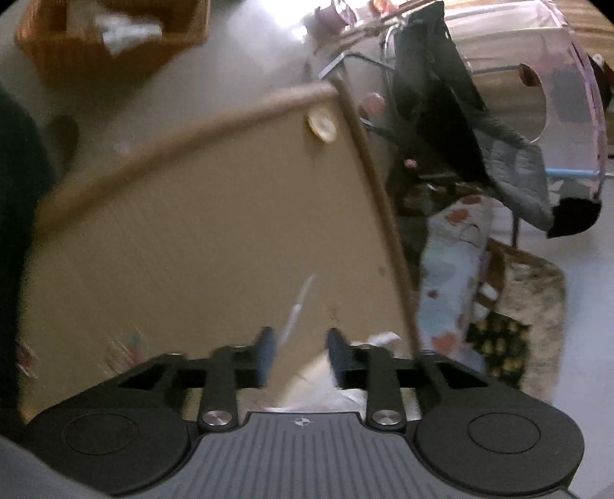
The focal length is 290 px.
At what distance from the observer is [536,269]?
1.209 metres

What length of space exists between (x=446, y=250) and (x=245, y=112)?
1.039 m

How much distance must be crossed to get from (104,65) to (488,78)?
267.6cm

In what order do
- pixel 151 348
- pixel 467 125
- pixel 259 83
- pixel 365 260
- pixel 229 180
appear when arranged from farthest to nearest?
pixel 259 83
pixel 467 125
pixel 365 260
pixel 229 180
pixel 151 348

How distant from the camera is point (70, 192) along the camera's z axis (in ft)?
0.350

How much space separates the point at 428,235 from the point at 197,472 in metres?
1.224

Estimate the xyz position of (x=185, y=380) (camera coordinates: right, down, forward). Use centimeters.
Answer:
(-3.8, 3.6, 8.2)

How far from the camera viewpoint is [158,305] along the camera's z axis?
0.476 feet

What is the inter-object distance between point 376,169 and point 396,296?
0.159m

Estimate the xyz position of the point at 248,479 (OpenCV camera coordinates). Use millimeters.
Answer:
(-10, 37, 40)

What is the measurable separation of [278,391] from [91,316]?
0.151 metres

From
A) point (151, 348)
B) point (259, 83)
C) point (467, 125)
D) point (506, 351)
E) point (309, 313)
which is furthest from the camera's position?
point (506, 351)

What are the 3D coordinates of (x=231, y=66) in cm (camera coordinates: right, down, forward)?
(-20.2, -56.2, 65.2)

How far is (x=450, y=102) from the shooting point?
568 millimetres

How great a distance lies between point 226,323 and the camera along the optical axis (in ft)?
0.586

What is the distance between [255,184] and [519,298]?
4.992 ft

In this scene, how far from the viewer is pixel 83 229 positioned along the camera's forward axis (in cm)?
11.1

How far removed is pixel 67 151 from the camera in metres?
0.397

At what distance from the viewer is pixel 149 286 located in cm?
14.1

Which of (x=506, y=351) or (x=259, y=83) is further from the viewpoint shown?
(x=506, y=351)

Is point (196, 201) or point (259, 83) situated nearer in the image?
point (196, 201)

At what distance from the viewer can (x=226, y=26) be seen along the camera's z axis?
61.2cm

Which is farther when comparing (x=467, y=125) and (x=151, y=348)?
(x=467, y=125)
